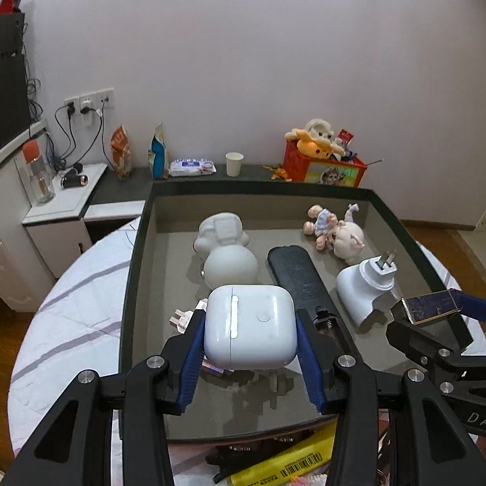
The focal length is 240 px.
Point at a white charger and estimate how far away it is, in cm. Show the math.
Position in the image: (250, 331)
Endpoints: (205, 327), (296, 327)
Size in pixels = 296 - 205 = 91 px
True size: about 4.0 cm
Distance = focal length * true size / size in pixels = 240 * 4.0 / 91 = 10.5 cm
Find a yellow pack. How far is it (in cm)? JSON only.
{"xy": [311, 452], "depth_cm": 11.3}
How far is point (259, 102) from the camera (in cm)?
89.7
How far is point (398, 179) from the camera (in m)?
1.327
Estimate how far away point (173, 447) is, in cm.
12.2
